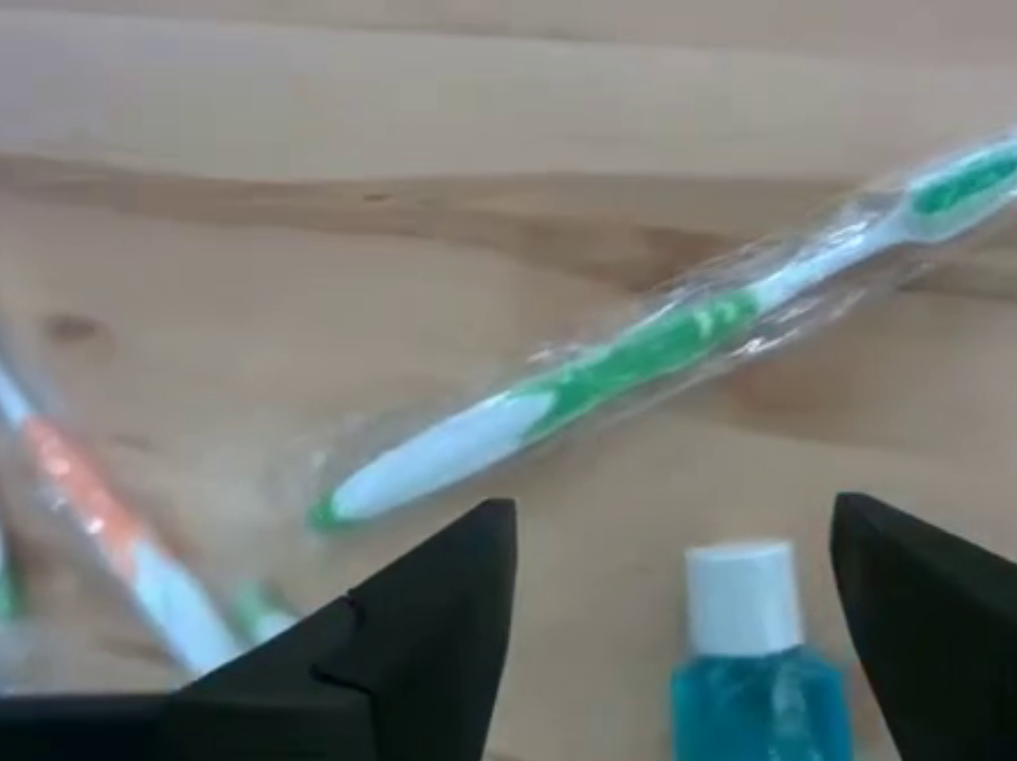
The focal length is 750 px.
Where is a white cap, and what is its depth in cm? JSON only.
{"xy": [744, 603], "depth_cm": 15.1}
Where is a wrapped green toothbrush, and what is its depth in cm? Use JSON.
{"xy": [679, 348], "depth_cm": 16.8}
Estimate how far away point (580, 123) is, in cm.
18.4
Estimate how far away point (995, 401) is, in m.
0.16
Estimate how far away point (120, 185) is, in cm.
21.4
